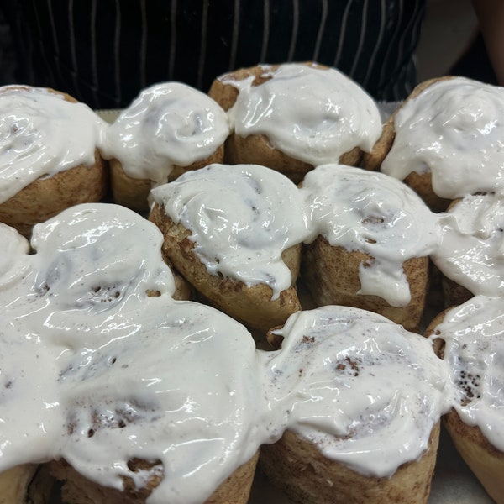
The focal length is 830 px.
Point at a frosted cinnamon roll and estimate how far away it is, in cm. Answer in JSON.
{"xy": [296, 117], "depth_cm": 51.7}
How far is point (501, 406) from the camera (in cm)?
42.1
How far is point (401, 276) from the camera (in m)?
0.464
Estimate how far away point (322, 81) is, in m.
0.537
